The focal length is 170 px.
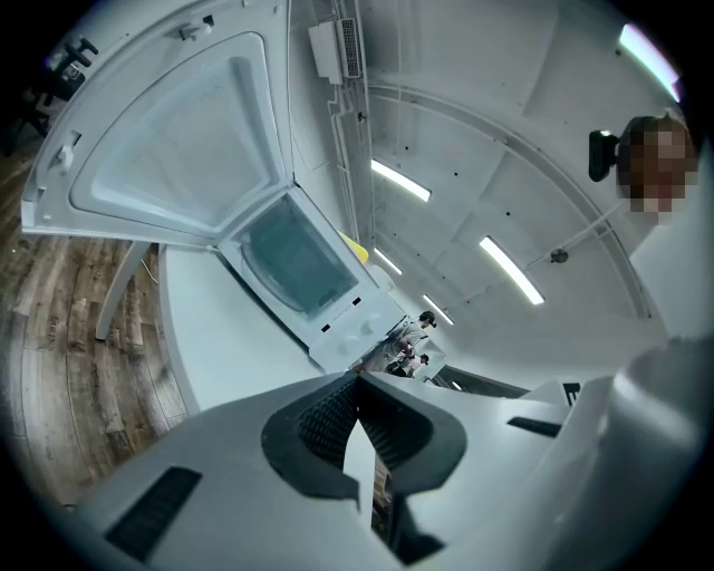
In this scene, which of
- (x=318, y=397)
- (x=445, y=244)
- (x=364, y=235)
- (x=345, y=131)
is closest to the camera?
(x=318, y=397)

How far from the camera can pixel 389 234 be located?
486.2 centimetres

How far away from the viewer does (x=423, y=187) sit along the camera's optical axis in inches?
85.57

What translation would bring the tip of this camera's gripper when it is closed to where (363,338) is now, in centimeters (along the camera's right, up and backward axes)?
(0.8, -7.3, -28.3)

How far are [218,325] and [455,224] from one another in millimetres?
3750

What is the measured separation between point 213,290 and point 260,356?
13.8cm

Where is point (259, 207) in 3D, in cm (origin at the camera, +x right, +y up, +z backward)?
(-21.3, 17.2, -32.1)

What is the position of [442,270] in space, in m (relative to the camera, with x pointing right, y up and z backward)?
(2.285, 0.416, -4.176)

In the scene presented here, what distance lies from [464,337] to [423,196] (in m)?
4.809

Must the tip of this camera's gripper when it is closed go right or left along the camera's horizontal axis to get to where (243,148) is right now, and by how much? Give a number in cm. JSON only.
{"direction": "left", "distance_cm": 15.6}

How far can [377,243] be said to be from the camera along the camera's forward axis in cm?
553.8

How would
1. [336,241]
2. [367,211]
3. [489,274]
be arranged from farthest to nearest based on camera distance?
[367,211], [489,274], [336,241]

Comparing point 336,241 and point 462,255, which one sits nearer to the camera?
point 336,241

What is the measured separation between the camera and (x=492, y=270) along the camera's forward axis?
9.621ft

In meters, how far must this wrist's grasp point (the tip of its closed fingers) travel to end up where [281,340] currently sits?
0.297

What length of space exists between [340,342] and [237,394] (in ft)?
0.839

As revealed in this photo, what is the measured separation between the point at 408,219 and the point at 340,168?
195.7cm

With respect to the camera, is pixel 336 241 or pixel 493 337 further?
pixel 493 337

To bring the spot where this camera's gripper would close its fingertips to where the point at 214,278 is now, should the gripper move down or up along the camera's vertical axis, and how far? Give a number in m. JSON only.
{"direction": "up", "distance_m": 0.068}

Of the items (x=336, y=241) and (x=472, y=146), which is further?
(x=472, y=146)

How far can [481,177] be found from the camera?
6.403 feet

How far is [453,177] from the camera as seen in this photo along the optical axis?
7.632ft

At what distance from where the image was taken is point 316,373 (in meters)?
0.363

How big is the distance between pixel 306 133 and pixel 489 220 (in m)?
3.521

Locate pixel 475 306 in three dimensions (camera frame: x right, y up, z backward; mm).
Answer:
(3199, -540, -3942)

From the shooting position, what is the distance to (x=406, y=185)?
2347 millimetres

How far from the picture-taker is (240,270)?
0.326m
